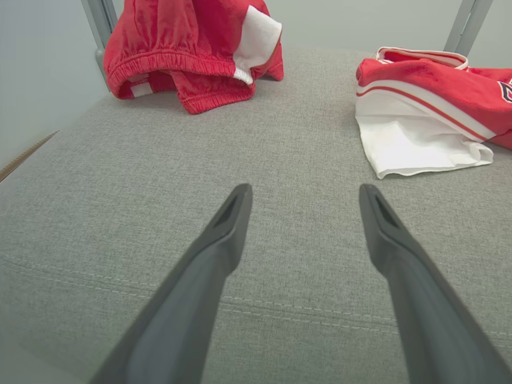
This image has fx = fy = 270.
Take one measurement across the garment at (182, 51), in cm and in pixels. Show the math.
Physical span ≈ 18.8 cm
Endpoints: (105, 51), (280, 51)
Apparent span = 280 - 105 = 175 px
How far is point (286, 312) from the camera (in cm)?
18.0
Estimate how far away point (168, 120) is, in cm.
27.6
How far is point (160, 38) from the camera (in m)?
0.242
